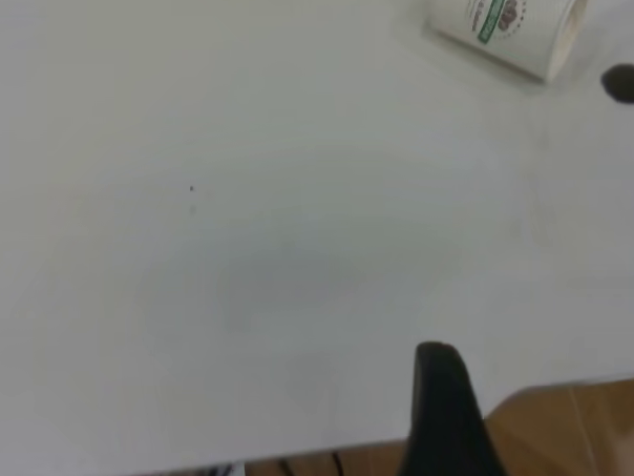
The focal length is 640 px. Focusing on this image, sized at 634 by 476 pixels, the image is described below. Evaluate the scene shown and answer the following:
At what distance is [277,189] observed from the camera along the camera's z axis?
55.1 cm

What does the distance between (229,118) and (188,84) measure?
0.055 m

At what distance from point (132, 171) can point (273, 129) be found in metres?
0.128

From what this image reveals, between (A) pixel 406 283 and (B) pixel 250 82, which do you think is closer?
(A) pixel 406 283

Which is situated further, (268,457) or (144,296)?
(144,296)

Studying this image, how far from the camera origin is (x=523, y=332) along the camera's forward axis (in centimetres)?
49.0

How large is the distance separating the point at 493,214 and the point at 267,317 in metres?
0.205

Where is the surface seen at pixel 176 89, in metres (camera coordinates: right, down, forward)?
(-0.129, -0.137, 0.600)

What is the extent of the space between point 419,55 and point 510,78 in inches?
3.39

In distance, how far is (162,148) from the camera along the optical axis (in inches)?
22.54

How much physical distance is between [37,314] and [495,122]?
416 mm

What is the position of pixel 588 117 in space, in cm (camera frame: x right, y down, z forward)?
(23.9, -10.6, 57.0)

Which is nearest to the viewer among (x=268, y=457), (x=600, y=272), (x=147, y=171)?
(x=268, y=457)

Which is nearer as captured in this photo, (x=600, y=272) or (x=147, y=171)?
(x=600, y=272)

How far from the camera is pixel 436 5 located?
59.0 centimetres

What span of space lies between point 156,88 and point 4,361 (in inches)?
10.65

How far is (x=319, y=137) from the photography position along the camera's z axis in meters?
0.572

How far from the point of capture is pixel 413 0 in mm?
636

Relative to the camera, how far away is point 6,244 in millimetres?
538

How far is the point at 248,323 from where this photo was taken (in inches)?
19.75

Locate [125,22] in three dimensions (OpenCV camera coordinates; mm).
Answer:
(-187, -210, 636)

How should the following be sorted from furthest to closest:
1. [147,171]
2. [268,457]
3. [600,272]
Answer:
[147,171] → [600,272] → [268,457]

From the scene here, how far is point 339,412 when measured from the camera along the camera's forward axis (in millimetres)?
471
